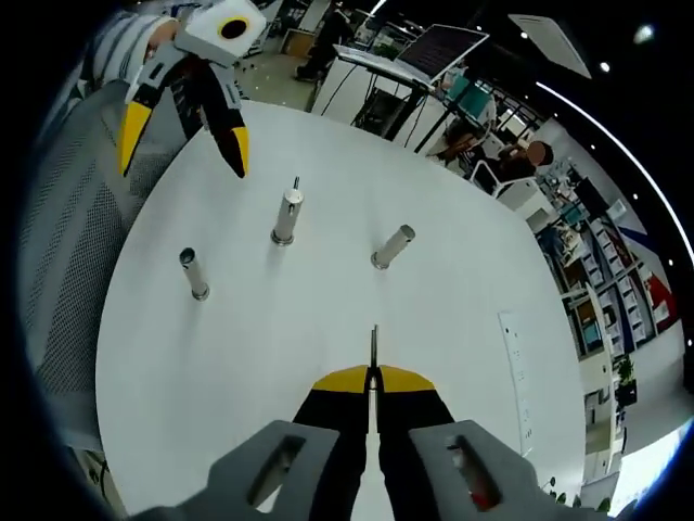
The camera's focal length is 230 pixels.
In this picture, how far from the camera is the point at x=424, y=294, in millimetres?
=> Around 296mm.
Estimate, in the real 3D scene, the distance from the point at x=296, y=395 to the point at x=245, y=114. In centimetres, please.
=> It comes to 47.2cm.
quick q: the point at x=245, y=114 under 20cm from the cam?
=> no
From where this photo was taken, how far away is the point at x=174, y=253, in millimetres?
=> 172mm, roughly.
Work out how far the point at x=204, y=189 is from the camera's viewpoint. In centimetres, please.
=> The depth is 22.3cm.
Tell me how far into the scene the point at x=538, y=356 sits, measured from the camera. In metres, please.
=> I'd estimate 0.368m.
